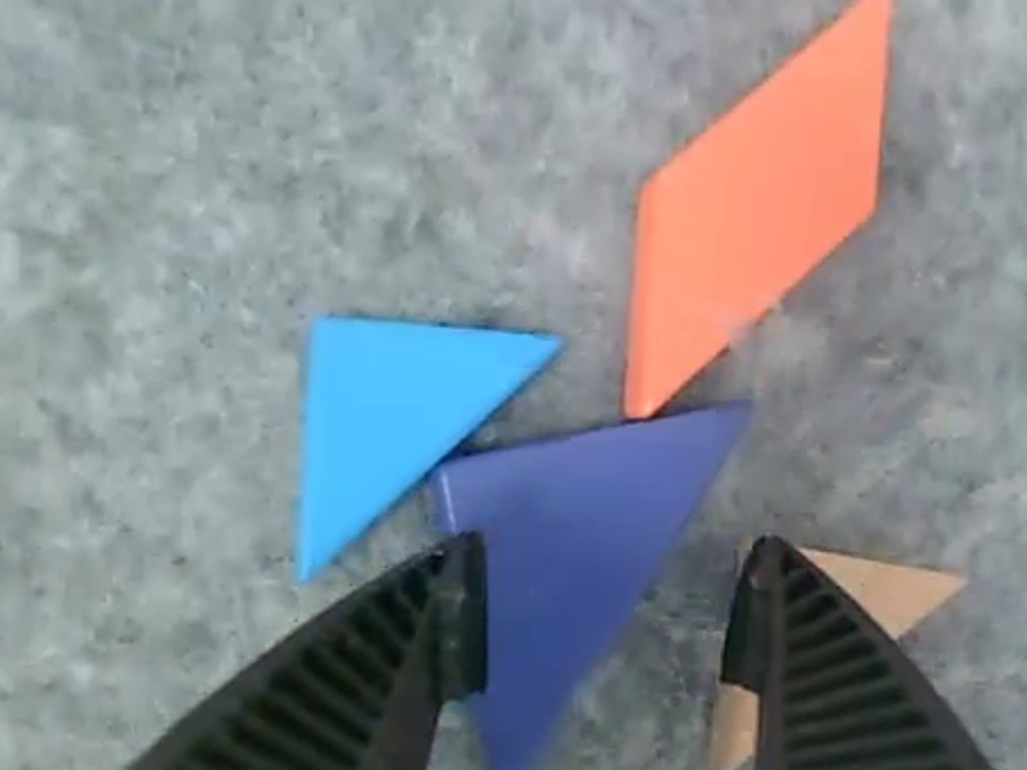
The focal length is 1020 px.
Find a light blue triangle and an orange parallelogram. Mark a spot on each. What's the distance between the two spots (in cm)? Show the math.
Light blue triangle: at (387, 430), depth: about 13.8 cm
Orange parallelogram: at (762, 201), depth: about 15.1 cm
Difference in the image plane: about 6.3 cm
Depth difference = 15.1 - 13.8 = 1.3 cm
Total distance = sqrt(difference in the image plane^2 + depth difference^2) = sqrt(6.3^2 + 1.3^2) = 6.4 cm
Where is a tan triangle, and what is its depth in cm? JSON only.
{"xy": [887, 596], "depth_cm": 15.9}
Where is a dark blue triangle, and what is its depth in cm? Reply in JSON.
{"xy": [580, 528], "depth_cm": 14.4}
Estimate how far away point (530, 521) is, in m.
0.14
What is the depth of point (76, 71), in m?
0.13
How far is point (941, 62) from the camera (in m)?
0.17
